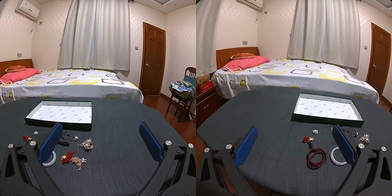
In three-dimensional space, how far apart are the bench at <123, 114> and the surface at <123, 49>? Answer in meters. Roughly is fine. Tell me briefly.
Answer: Roughly 1.9 metres.
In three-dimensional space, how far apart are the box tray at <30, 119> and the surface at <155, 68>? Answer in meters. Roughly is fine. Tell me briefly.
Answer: Roughly 2.7 metres.
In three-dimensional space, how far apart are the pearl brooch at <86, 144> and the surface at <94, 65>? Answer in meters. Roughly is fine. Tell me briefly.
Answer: Roughly 2.0 metres.
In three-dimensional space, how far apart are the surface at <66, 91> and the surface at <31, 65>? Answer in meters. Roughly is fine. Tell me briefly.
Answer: Roughly 2.1 metres.
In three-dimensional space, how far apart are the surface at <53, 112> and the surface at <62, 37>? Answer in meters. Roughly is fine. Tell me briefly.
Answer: Roughly 2.0 metres.
